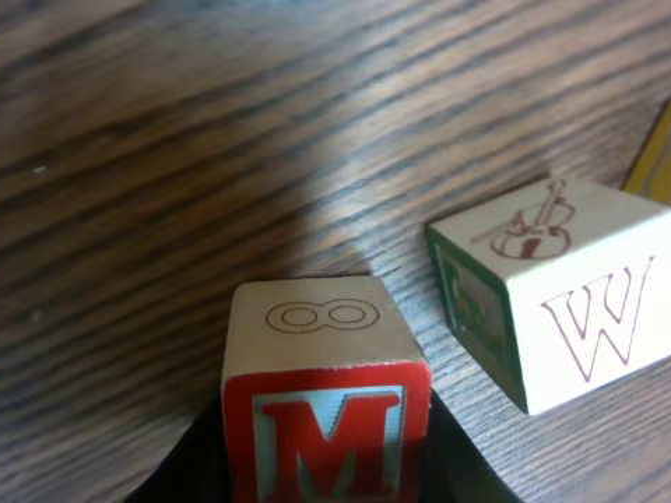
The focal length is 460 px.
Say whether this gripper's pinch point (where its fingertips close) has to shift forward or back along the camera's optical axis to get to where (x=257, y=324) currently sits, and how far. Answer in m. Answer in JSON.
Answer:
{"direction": "back", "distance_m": 0.018}

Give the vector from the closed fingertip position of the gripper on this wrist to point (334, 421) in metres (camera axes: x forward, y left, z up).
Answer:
(-0.026, -0.004, 0.008)

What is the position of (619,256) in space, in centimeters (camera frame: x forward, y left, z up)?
(7.2, -4.4, -0.1)

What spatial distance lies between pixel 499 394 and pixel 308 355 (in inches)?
2.76

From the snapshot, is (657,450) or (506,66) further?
(657,450)

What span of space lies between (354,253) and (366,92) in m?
0.031

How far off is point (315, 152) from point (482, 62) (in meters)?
0.036

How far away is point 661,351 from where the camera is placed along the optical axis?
0.261ft

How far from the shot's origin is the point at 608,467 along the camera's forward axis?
0.457ft

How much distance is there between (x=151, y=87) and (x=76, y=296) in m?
0.041

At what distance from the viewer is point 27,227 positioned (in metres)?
0.076

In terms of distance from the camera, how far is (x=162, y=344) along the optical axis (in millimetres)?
90

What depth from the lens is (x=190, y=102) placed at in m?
0.076

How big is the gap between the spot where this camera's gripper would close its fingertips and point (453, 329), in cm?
3.5

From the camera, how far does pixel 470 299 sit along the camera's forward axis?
0.085 metres

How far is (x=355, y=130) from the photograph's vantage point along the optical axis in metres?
0.085

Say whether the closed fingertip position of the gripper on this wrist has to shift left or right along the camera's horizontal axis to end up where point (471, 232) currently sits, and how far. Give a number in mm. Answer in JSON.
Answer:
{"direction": "right", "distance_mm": 30}

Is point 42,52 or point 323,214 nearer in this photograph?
point 42,52

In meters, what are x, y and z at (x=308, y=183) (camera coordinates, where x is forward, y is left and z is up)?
(0.086, 0.005, 0.013)

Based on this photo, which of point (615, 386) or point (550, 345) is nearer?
point (550, 345)

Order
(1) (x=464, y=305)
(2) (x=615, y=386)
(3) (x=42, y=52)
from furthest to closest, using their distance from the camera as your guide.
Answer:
(2) (x=615, y=386), (1) (x=464, y=305), (3) (x=42, y=52)

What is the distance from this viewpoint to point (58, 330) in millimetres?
84

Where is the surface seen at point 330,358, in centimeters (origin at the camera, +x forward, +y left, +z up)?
(6.9, 0.1, -1.6)

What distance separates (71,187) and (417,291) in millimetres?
70

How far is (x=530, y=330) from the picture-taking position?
0.073 metres

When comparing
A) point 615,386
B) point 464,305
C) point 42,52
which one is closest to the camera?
point 42,52

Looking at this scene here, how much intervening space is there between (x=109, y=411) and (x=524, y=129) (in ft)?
0.339
